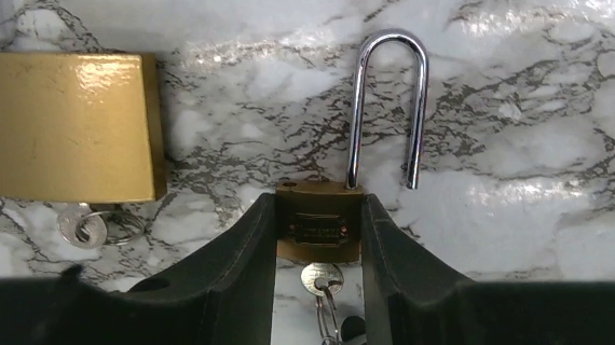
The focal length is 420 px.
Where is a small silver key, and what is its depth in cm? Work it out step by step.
Pixel: (318, 275)
Edge pixels: (301, 280), (343, 280)
Size in the image = 343 − 301 = 42 px
Actual size ≈ 1.6 cm
Distance = focal length × actual size / size in the image = 420 × 1.6 / 42 = 16.0 cm
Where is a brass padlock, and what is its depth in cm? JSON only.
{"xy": [318, 212], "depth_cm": 14.1}
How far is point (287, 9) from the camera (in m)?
0.138
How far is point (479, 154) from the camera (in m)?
0.145
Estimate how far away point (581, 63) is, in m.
0.135
